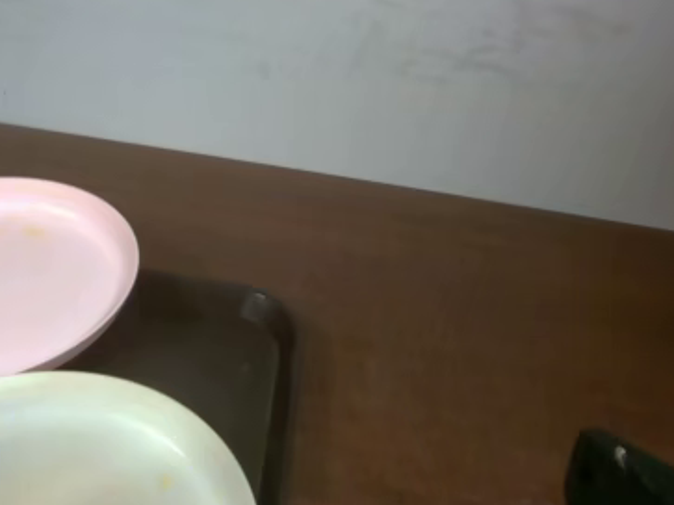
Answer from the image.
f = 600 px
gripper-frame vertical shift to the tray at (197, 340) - Down by 143 mm
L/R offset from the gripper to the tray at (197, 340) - Left by 50 mm
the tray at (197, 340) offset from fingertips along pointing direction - 239 mm
